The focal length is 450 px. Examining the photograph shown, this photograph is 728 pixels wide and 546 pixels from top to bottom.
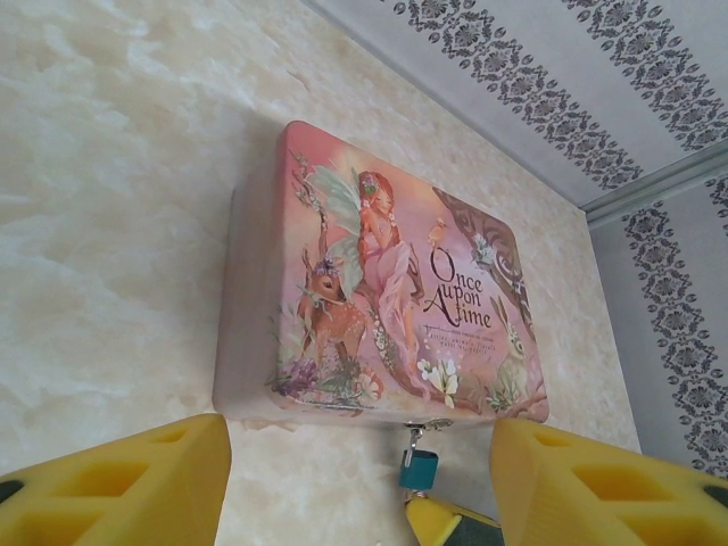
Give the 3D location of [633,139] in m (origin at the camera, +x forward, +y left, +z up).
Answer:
(0.707, -0.441, 0.219)

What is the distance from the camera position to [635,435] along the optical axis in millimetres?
630

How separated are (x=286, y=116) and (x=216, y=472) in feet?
1.201

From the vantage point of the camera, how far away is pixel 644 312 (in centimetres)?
74.1

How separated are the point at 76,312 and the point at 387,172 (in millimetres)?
216

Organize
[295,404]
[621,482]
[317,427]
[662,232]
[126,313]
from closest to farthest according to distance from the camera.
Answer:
[621,482]
[295,404]
[126,313]
[317,427]
[662,232]

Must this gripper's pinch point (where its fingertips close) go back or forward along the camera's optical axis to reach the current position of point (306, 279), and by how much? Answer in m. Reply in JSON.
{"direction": "forward", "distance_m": 0.150}

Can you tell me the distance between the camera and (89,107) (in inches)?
11.38

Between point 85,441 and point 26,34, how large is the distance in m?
0.253

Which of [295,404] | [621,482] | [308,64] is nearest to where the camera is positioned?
[621,482]

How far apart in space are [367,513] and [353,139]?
33.7 cm

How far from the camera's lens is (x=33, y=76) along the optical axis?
0.273 metres

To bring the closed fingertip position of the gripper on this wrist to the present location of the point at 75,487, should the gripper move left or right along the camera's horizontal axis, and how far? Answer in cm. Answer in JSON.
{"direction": "left", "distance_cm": 4.4}

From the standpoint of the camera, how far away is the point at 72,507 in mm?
59

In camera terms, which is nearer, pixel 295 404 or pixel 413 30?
pixel 295 404

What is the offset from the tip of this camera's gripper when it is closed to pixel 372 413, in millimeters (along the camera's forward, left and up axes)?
(151, -8, -40)

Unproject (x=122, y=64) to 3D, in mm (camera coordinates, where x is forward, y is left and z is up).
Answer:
(315, 167, 151)

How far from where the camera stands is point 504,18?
540 millimetres

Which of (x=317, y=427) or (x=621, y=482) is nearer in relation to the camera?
(x=621, y=482)

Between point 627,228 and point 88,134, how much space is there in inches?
33.30

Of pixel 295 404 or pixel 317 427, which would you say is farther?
pixel 317 427

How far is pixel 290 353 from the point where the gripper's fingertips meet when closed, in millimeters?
132

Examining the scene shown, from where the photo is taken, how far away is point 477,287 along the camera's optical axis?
347 mm

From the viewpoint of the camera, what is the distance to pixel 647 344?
2.358ft

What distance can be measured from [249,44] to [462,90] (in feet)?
1.113

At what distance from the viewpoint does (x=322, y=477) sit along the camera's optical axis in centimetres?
30.4

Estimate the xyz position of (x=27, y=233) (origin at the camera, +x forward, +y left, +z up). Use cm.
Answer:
(24.3, 18.0, 2.4)
